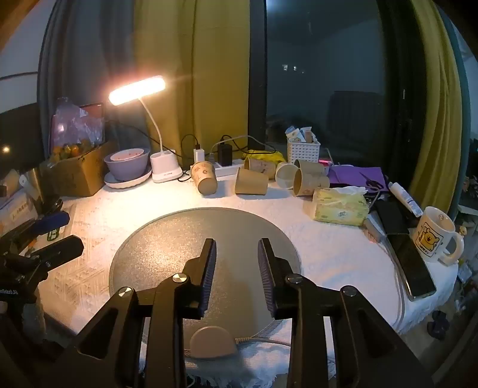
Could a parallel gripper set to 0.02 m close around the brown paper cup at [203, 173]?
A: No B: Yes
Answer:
A: No
